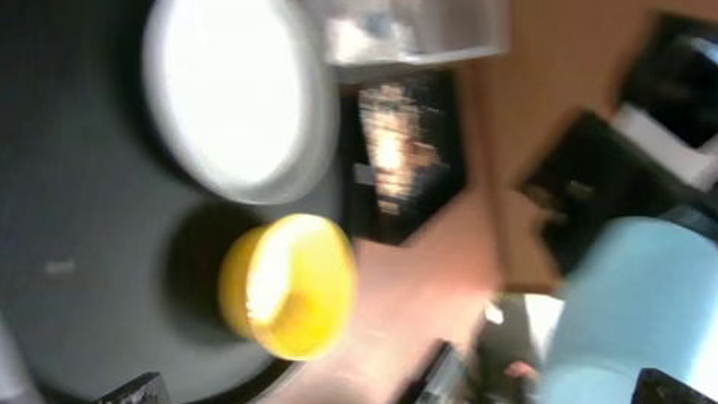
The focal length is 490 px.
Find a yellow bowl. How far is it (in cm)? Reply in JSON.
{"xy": [287, 277], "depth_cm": 44.7}
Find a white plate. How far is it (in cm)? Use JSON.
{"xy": [238, 75], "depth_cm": 39.8}
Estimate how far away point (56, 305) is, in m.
0.28
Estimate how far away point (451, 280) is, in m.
0.76
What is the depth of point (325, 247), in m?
0.45
